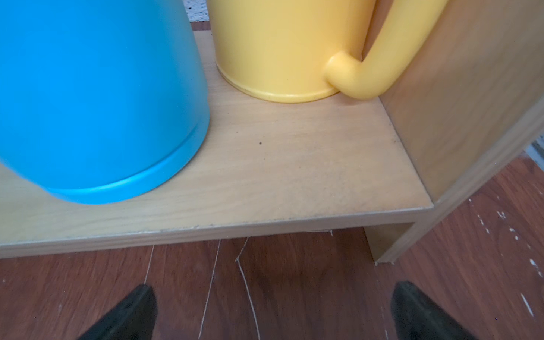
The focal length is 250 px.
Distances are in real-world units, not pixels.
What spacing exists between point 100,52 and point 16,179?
90 mm

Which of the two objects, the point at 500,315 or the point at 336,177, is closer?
the point at 336,177

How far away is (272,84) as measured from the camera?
13.5 centimetres

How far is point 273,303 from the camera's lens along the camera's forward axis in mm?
162

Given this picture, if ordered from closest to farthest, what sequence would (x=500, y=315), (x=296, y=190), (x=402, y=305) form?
(x=402, y=305), (x=296, y=190), (x=500, y=315)

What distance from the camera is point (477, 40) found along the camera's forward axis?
7.6 cm

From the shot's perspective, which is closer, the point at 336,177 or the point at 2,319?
the point at 336,177

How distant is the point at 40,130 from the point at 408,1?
12.2 cm

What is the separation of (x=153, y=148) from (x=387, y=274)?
160 millimetres

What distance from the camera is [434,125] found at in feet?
0.323

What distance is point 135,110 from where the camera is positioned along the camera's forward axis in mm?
87

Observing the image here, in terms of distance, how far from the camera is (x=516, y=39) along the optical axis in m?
0.065

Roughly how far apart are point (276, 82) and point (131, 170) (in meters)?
0.080

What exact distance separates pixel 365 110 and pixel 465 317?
0.134m

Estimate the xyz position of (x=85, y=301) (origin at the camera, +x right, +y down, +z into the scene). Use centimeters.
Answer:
(-11.8, 7.7, 16.6)

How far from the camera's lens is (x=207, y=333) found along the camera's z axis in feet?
0.509

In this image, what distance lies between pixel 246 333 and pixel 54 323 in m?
0.117

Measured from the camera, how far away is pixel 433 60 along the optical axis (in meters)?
0.094

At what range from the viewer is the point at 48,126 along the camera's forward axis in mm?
78

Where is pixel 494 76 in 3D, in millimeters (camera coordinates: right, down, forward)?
(67, -26, 72)

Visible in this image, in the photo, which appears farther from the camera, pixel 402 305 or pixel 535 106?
pixel 402 305

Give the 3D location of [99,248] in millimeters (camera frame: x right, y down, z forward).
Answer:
(-75, 31, 112)

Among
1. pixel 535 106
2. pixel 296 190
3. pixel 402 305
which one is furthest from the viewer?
pixel 296 190
